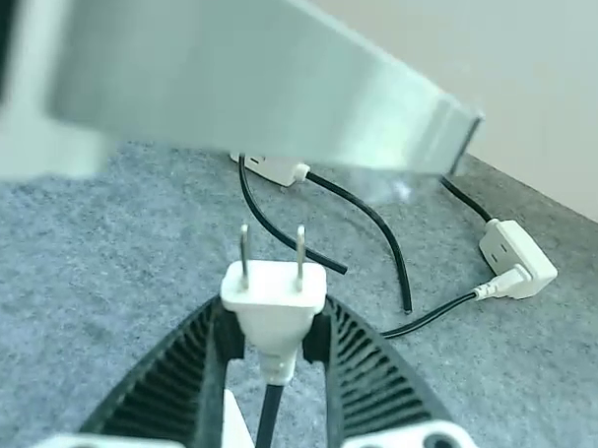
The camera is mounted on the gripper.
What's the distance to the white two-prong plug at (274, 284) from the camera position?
4.3 inches
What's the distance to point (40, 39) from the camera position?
1.8 inches
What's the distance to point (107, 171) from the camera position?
10.7 inches
